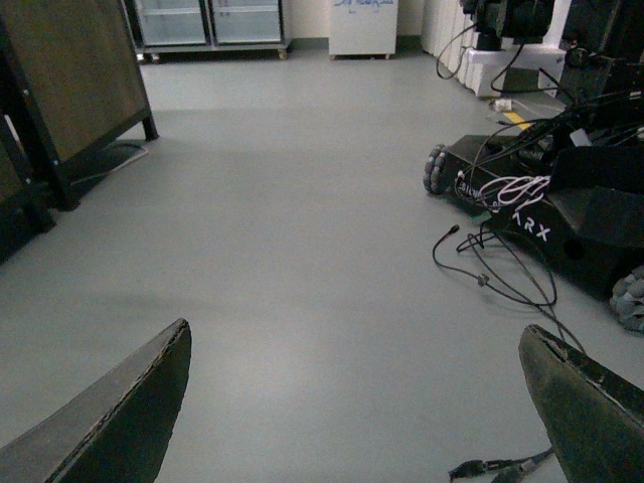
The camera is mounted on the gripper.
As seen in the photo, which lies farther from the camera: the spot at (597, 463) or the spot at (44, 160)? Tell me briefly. It would be the spot at (44, 160).
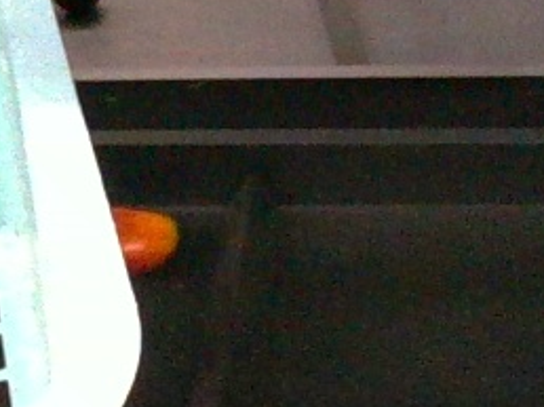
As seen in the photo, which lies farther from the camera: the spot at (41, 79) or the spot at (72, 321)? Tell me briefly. It would be the spot at (41, 79).
